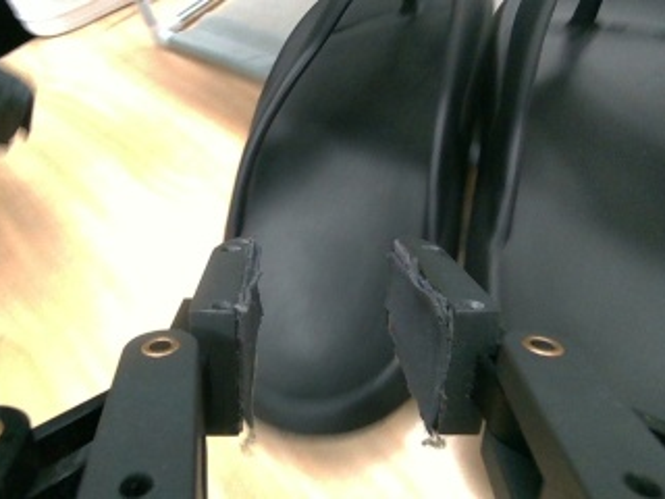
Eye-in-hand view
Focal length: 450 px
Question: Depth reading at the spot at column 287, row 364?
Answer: The camera sees the spot at column 287, row 364 at a depth of 154mm.

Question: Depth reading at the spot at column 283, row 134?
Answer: The camera sees the spot at column 283, row 134 at a depth of 216mm.

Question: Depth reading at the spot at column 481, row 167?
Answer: The camera sees the spot at column 481, row 167 at a depth of 168mm.

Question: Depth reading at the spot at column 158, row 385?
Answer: The camera sees the spot at column 158, row 385 at a depth of 58mm.

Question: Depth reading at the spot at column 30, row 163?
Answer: The camera sees the spot at column 30, row 163 at a depth of 295mm.

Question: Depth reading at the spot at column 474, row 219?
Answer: The camera sees the spot at column 474, row 219 at a depth of 161mm.

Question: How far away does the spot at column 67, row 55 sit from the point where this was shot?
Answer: As far as I can tell, the spot at column 67, row 55 is 383mm from the camera.

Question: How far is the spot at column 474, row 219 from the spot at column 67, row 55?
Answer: Straight-line distance, the spot at column 474, row 219 to the spot at column 67, row 55: 399mm.

